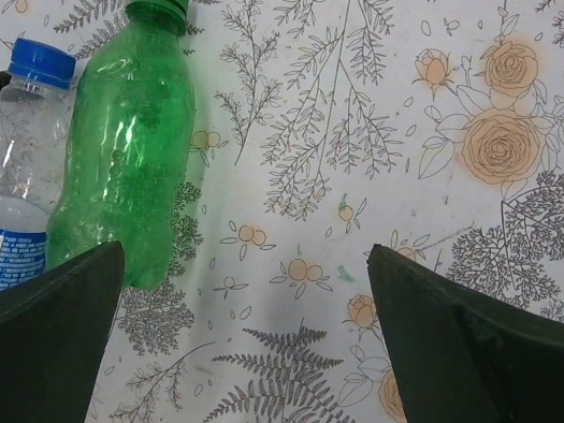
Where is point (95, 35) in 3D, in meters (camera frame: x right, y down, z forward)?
(-0.111, -0.105, 0.240)

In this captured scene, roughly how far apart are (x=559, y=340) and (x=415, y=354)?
0.044 meters

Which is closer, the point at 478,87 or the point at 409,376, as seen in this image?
the point at 409,376

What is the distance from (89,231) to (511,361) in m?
0.169

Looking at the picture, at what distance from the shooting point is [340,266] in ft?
0.806

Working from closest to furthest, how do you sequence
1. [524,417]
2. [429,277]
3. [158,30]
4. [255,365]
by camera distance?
1. [524,417]
2. [429,277]
3. [158,30]
4. [255,365]

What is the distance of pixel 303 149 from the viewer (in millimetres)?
239

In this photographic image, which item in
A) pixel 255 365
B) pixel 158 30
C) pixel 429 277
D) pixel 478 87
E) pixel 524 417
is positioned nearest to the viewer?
pixel 524 417

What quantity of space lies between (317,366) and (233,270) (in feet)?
0.249

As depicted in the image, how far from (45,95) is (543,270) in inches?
11.16

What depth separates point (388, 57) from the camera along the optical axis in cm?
23.1

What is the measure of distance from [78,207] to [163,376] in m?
0.131

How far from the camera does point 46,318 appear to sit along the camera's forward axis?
92 mm

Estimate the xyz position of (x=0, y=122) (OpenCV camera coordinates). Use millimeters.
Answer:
(-146, -46, 206)

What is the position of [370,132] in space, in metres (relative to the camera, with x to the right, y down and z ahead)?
(0.048, -0.044, 0.236)

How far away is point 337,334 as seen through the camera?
0.821 feet

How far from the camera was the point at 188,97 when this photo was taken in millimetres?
216

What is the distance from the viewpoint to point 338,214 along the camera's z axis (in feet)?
0.795

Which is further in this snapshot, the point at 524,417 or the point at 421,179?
the point at 421,179

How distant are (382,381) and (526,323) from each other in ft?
0.603

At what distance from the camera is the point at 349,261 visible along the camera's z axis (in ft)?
0.803

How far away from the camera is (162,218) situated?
0.673 ft

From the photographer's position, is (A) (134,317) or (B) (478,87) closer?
(B) (478,87)
